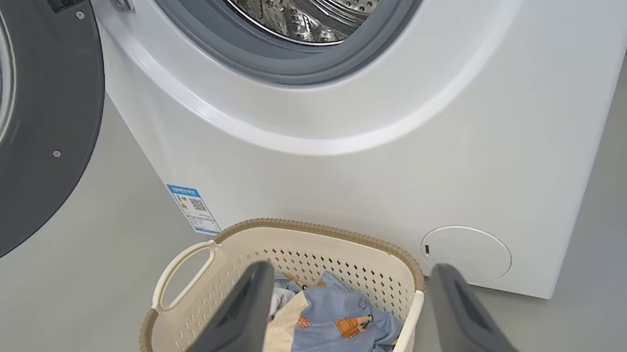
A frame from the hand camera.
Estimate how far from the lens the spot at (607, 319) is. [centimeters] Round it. ~44 cm.
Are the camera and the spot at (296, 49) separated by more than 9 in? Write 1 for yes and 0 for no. 1
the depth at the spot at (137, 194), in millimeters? ~888 mm.
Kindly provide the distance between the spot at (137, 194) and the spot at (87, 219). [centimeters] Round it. ~11 cm.
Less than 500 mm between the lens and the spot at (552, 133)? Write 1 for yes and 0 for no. 1
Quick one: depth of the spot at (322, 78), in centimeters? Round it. ~42 cm.
